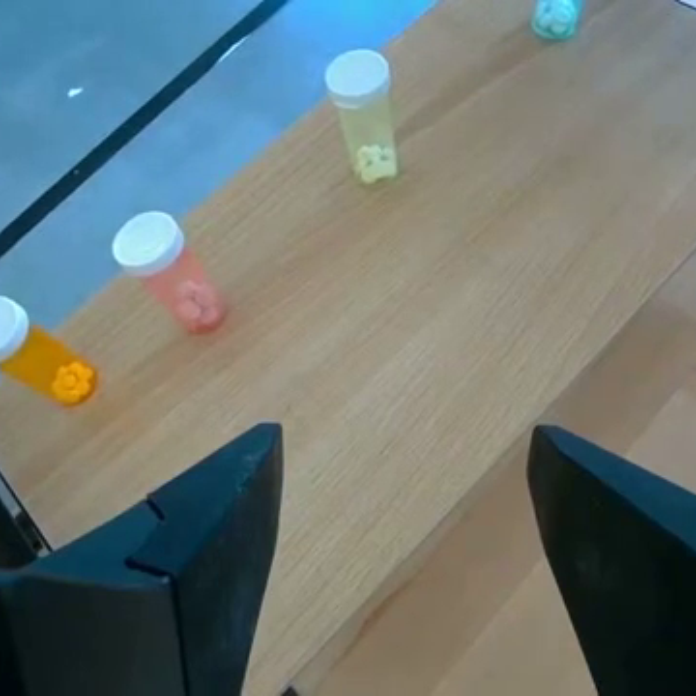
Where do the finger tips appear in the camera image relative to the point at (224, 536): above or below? Above
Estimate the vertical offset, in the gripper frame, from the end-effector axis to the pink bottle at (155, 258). Up 0.009 m
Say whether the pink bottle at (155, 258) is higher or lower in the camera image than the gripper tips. Higher
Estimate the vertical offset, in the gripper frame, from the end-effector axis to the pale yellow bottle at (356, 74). Up 0.076 m
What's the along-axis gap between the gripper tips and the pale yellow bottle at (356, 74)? ~0.187 m
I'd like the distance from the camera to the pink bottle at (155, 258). ~0.237 m
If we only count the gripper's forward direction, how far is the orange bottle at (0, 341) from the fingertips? ~0.125 m
